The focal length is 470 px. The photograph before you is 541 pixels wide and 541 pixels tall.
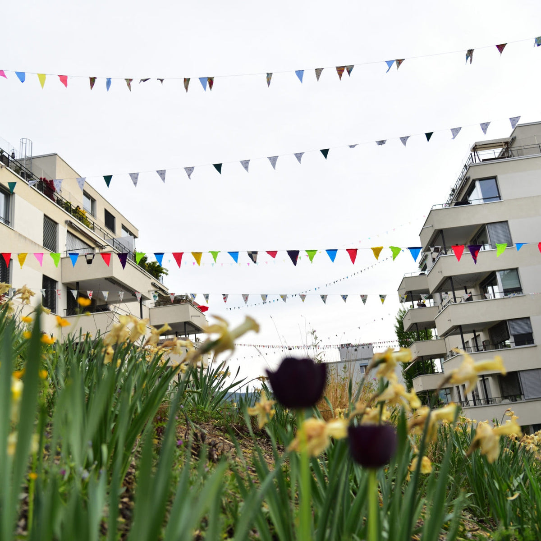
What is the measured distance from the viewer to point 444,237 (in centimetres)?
2208

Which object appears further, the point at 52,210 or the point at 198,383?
the point at 52,210

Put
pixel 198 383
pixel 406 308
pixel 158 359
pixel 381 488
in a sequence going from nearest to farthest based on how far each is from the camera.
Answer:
pixel 381 488 < pixel 158 359 < pixel 198 383 < pixel 406 308

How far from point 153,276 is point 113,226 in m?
3.75

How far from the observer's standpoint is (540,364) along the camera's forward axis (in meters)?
18.3

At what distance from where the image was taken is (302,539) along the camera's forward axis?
2.60 feet

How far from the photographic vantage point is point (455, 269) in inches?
810

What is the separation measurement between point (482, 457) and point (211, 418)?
2.03 m

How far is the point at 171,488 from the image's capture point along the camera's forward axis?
1.72 meters

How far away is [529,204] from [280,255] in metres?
13.4

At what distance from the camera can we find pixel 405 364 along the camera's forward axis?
2402 centimetres

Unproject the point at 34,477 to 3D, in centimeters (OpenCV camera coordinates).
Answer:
(-58, 51, 115)

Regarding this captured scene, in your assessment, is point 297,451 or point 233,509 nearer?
point 297,451

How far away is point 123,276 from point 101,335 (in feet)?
62.2

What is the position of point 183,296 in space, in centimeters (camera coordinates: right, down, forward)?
(-485, 145, 2634)

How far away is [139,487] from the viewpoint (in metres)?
0.78

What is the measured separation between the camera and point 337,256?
13742 millimetres

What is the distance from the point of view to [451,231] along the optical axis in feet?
73.0

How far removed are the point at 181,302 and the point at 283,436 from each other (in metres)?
24.6

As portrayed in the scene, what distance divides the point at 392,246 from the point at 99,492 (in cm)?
1360

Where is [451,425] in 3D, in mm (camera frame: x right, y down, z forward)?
(432, 368, 1121)

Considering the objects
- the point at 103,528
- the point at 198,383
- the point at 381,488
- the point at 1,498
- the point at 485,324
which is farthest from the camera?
the point at 485,324

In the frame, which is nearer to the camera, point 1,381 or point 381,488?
point 1,381
